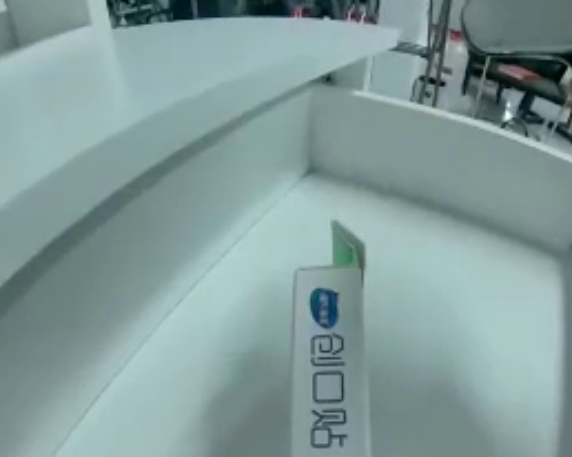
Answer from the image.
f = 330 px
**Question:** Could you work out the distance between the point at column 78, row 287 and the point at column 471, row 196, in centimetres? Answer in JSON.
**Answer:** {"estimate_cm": 27.9}

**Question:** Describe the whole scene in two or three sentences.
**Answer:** A white box with dark Chinese lettering, a blue logo and an open flap showing green sits inside an open white drawer. The drawer is beneath a white tabletop. In the blurry background there is a chair and other furniture on a light floor.

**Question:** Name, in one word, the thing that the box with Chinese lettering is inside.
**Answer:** Drawer

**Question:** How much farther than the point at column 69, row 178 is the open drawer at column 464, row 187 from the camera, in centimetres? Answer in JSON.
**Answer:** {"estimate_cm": 17.8}

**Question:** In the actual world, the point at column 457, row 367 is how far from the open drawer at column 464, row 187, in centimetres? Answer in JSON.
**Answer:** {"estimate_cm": 15.7}

